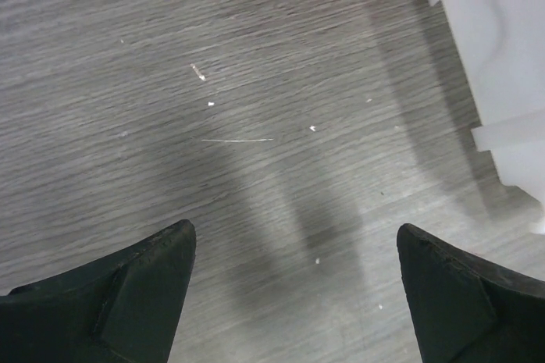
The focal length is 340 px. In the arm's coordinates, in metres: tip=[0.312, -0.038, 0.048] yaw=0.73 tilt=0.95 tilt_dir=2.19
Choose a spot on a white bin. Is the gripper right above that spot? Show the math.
White bin: at (534, 43)
Where the gripper would land: (287, 226)
Offset right in the picture ~ 0.106 m
Offset up in the picture ~ 0.085 m
Picture right, in the arm's axes = (cos(yaw), sin(yaw)) = (cos(0.73), sin(0.73)) = (0.745, 0.667)
Picture up, in the arm's axes = (-sin(yaw), cos(yaw)) = (-0.667, 0.745)
Move = offset right * picture right + offset up * picture up = 0.106 * (0.745, 0.667) + 0.085 * (-0.667, 0.745) = (0.022, 0.134) m
Goal = tip + move = (0.312, -0.038) + (0.022, 0.134) = (0.334, 0.096) m
Distance to move = sqrt(0.022**2 + 0.134**2) = 0.136 m
Lined up (within 0.02 m)? 0.136 >= 0.02, so no
